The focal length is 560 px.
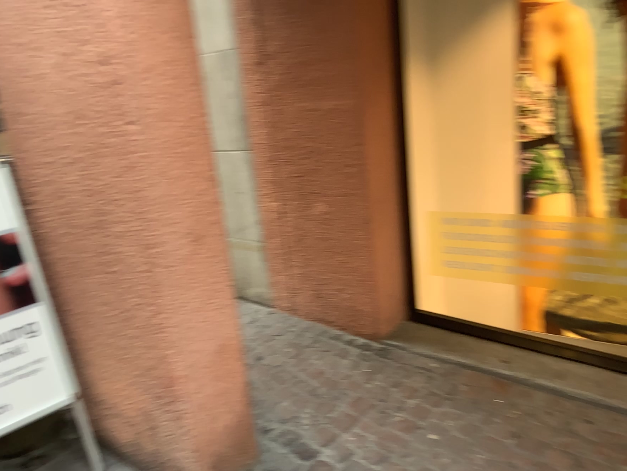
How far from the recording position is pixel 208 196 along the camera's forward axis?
116 inches

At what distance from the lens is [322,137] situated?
2.57 meters

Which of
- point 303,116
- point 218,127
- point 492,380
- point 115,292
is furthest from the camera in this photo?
point 218,127

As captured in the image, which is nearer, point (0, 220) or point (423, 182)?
point (0, 220)

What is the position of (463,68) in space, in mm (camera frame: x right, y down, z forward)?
(822, -915, 3124)

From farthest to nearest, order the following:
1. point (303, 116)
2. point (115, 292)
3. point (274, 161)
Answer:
point (274, 161) > point (303, 116) > point (115, 292)

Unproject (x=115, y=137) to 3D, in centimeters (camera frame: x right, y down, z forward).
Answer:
(-54, -27, 153)

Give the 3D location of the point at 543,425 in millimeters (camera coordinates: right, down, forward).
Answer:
(857, 708, 2125)

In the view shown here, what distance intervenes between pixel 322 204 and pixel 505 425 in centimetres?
122

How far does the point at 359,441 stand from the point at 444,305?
1617 millimetres

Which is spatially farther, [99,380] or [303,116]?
[303,116]

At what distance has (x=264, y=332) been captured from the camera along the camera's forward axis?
289 cm

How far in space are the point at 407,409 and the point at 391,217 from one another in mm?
1289

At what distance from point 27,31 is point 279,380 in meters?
1.66

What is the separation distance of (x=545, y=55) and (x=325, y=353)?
183 centimetres

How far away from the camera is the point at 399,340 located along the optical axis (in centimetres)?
272

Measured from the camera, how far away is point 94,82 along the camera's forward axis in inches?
58.4

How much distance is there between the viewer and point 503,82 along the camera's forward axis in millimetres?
2993

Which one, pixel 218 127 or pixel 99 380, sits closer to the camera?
pixel 99 380

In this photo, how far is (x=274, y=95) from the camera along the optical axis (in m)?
2.64

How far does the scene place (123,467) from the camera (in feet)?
6.58

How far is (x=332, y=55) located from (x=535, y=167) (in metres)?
1.29

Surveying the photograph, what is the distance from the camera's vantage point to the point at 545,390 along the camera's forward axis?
7.58ft
